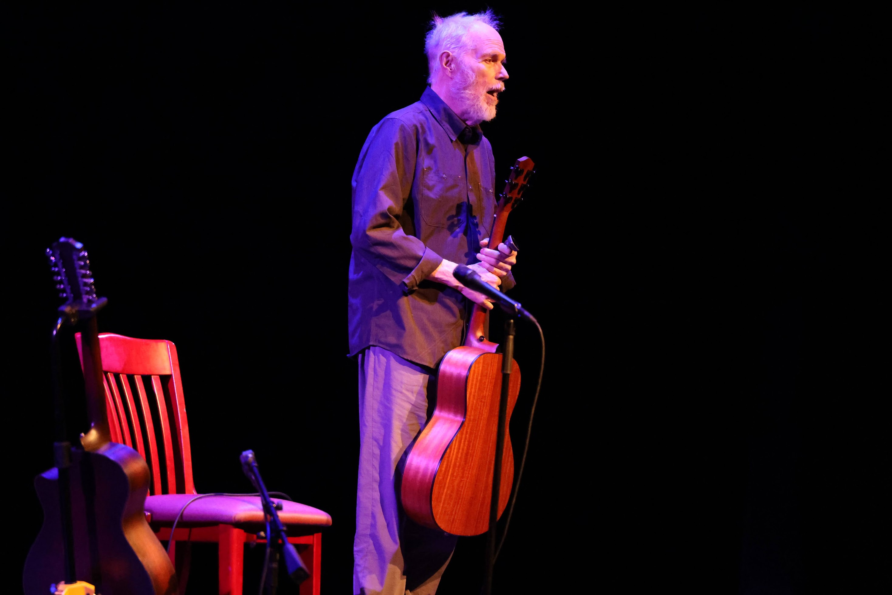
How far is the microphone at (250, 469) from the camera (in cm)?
945.5
